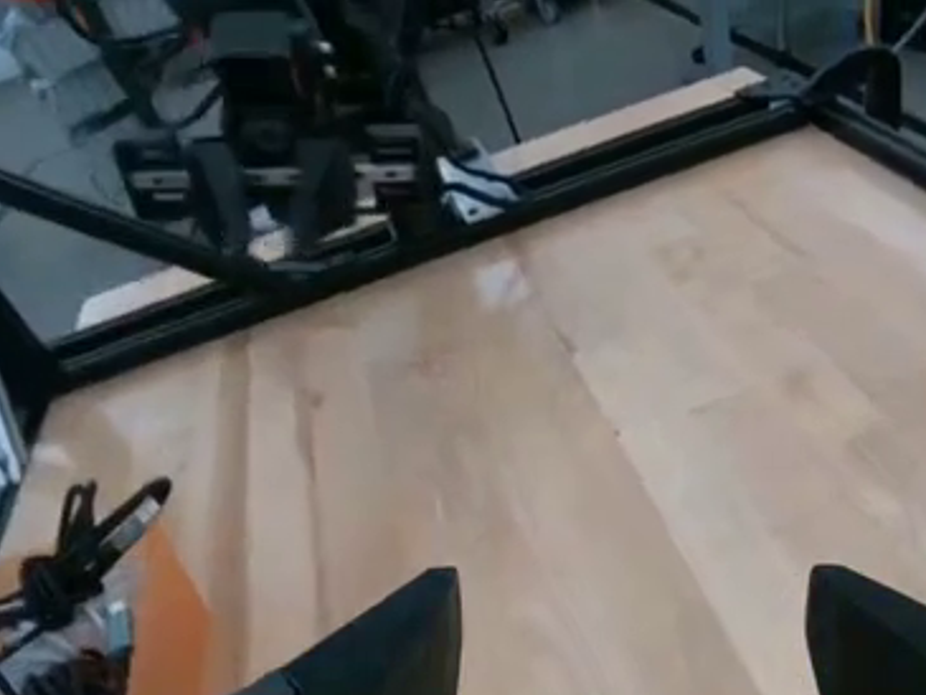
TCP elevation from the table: 9.0 inches
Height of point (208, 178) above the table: 6.4 inches
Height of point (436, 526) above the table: 0.0 inches
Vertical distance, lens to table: 12.5 inches
